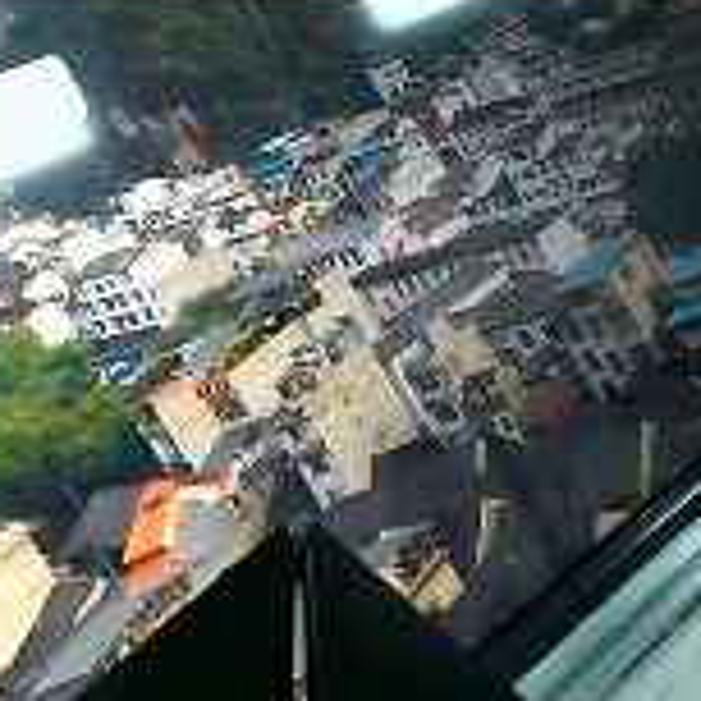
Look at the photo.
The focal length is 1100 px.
Find the distance between pixel x=652, y=588 and the camera. In millimeters, please. Answer: 659
How far is pixel x=671, y=680 to pixel x=666, y=671? In millimeters, please. Answer: 6
What is the depth value of pixel x=666, y=671? In millimeters, please. Answer: 648
How far into the scene is pixel x=593, y=570, counting from the camera? In millimeters, please. Answer: 646
